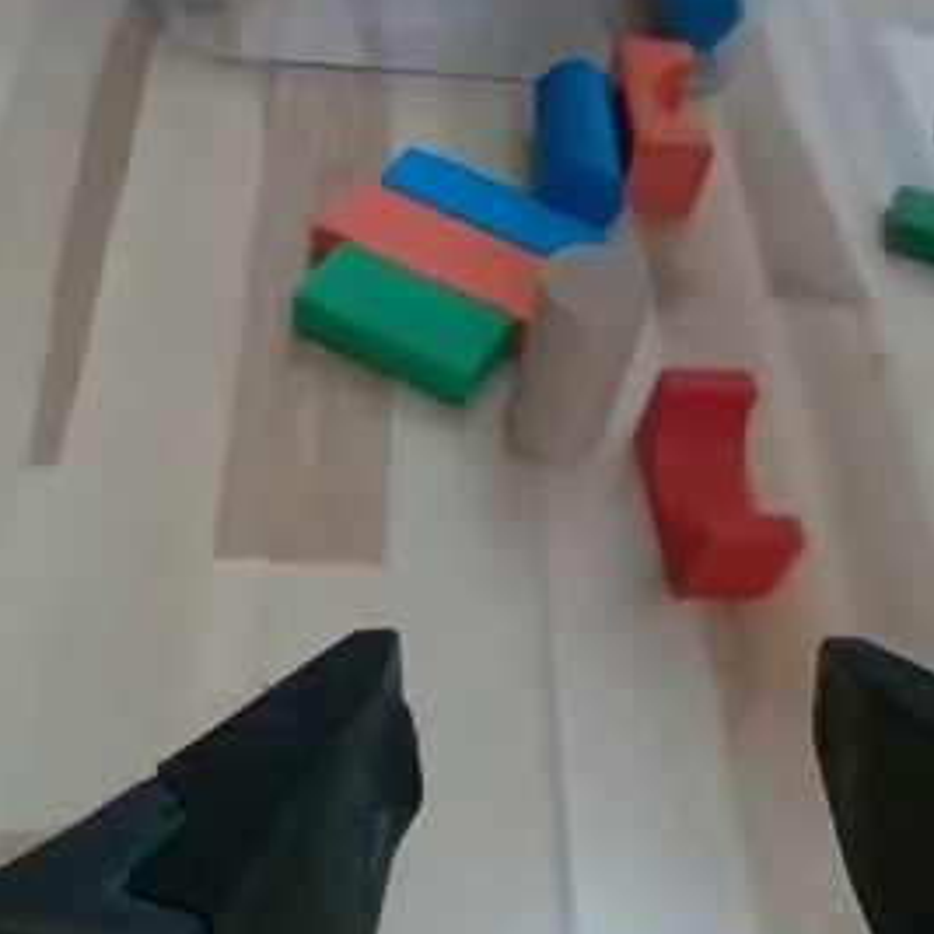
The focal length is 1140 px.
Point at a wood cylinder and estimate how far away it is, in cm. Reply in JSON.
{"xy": [589, 316], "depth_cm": 29.1}
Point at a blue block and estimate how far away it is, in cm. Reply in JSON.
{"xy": [575, 99], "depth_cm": 39.9}
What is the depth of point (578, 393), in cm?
31.3
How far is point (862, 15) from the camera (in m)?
0.521
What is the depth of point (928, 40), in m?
0.519
